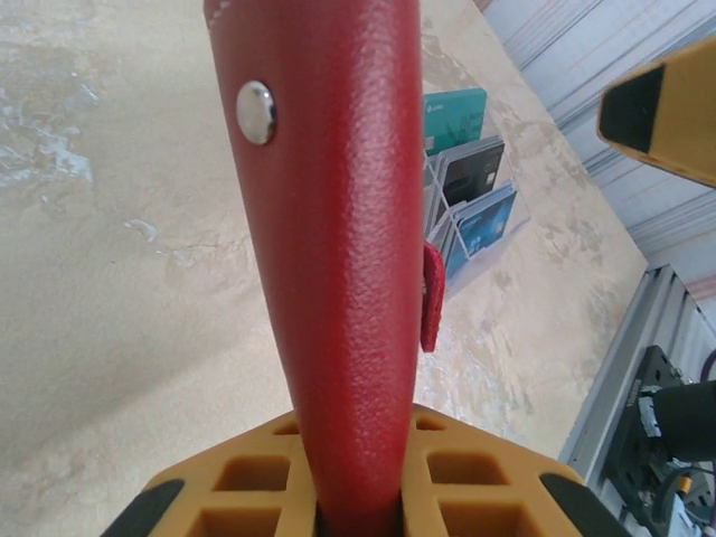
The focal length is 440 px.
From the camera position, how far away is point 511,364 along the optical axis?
1.067 ft

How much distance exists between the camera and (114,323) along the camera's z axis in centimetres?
18.4

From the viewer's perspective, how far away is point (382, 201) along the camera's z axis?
0.046 meters

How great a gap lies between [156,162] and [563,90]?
1.971 feet

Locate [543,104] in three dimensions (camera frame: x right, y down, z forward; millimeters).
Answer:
(282, -240, 645)

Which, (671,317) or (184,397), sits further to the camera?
(671,317)

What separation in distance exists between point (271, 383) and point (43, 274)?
108 mm

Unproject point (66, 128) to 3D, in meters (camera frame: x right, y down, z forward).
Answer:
(-0.136, -0.065, 0.205)

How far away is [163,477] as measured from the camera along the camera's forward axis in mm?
65

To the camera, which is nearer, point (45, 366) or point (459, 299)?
point (45, 366)

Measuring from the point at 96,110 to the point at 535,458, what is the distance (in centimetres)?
24.3

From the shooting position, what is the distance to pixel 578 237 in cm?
48.3

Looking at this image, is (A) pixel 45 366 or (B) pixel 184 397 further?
(B) pixel 184 397

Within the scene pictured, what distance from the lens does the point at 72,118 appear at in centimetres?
20.8

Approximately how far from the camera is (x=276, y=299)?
5.1 centimetres

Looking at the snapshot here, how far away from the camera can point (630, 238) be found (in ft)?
1.887

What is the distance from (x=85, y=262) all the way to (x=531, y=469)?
19.1cm

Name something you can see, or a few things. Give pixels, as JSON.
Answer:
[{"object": "clear stand", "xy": [498, 229]}]
